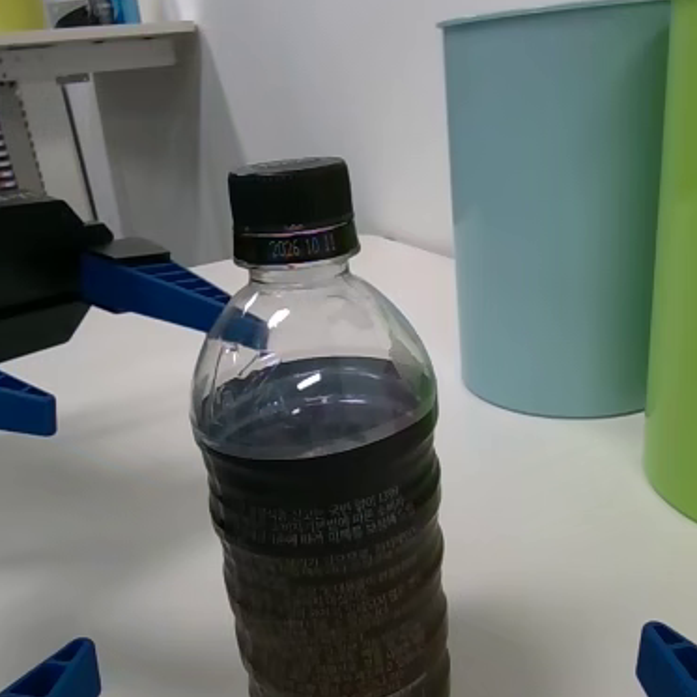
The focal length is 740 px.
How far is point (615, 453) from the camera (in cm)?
40.6
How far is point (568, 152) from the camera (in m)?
0.37
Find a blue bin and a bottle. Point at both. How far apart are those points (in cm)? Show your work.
Blue bin: at (548, 208), depth: about 38.9 cm
Bottle: at (324, 486), depth: about 18.2 cm
Difference across the image: about 17.3 cm
Depth difference = 38.9 - 18.2 = 20.7 cm
Straight-line distance = sqrt(difference across the image^2 + depth difference^2) = sqrt(17.3^2 + 20.7^2) = 27.0 cm
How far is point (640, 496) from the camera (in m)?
0.36
